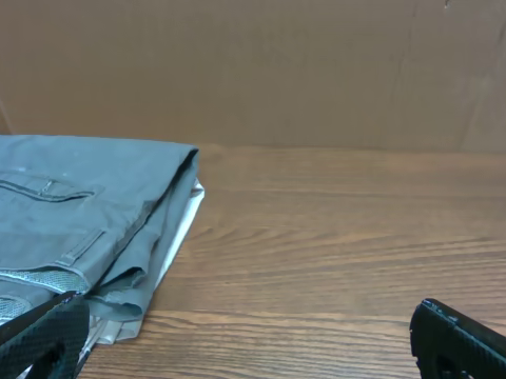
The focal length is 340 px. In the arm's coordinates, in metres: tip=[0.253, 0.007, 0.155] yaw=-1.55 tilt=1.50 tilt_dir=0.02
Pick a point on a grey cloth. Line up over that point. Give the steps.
Grey cloth: pixel (37, 204)
Spot straight below the gripper: below the picture
Offset right in the picture ≈ -0.199 m
Offset up in the picture ≈ 0.203 m
Picture right, in the arm's axes = (cos(yaw), sin(yaw)) = (cos(-1.55), sin(-1.55)) = (0.021, -1.000)
Picture up, in the arm's axes = (-sin(yaw), cos(yaw)) = (1.000, 0.021)
Move = offset right × picture right + offset up × picture up = -0.199 × (0.021, -1.000) + 0.203 × (1.000, 0.021) = (0.199, 0.203) m
Target = tip + move = (0.253, 0.007) + (0.199, 0.203) = (0.452, 0.210) m
Distance to move = √(0.199² + 0.203²) = 0.284 m
Lined up before the move (within 0.02 m)? 0.284 ≥ 0.02, so no
